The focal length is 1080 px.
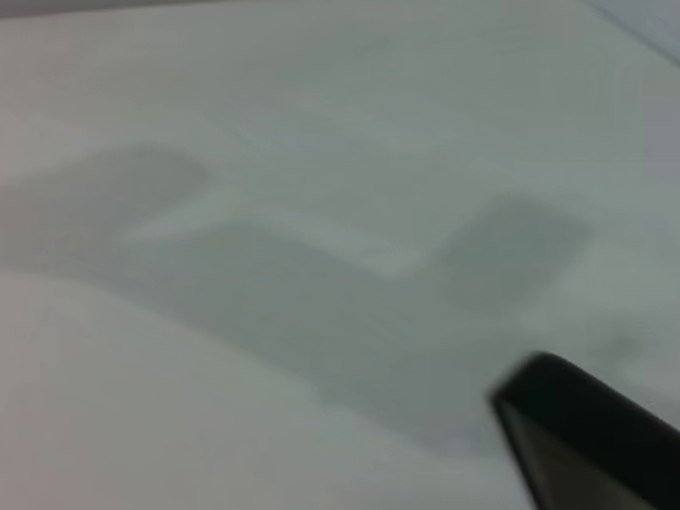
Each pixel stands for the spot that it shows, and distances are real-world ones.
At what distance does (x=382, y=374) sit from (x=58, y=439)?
9.6cm

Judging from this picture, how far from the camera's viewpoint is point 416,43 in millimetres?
574

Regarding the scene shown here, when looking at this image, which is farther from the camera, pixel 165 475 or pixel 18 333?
pixel 18 333

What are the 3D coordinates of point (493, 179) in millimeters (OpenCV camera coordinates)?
(63, -31, 444)

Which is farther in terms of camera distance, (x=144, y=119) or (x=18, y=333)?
(x=144, y=119)

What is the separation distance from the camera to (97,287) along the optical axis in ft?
1.260

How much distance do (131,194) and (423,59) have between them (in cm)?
18.5

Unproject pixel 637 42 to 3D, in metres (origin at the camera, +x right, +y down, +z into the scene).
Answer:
(0.158, -0.113, 0.568)

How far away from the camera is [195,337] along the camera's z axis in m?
0.356

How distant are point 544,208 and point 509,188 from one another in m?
0.021

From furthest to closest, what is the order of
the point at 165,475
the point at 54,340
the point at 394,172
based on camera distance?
1. the point at 394,172
2. the point at 54,340
3. the point at 165,475

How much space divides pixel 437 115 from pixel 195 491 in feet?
0.830

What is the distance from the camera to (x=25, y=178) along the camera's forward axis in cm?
45.0

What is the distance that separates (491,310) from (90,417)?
0.133 meters

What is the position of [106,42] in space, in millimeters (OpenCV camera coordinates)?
(-119, -109, 571)

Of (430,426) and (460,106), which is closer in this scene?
(430,426)

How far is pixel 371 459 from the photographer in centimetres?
30.4

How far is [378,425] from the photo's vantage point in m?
0.317

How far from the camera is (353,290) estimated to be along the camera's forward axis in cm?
37.8

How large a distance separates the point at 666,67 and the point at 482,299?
23.3 cm

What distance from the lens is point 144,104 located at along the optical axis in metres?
0.511

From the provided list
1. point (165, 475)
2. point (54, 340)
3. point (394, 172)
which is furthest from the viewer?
point (394, 172)

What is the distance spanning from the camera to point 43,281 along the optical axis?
387 mm
